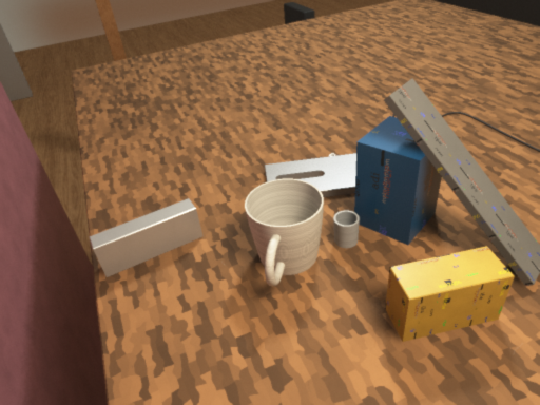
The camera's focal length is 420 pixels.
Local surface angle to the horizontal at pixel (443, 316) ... 90 deg
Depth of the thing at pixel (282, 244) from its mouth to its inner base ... 3 inches
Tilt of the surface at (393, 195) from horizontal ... 90 deg
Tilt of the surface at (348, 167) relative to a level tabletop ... 0 deg
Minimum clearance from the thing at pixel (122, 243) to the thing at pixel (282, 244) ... 3 inches
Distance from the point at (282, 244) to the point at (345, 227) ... 4 inches
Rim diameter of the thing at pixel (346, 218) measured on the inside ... 1 inch
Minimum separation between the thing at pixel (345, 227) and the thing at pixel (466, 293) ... 4 inches
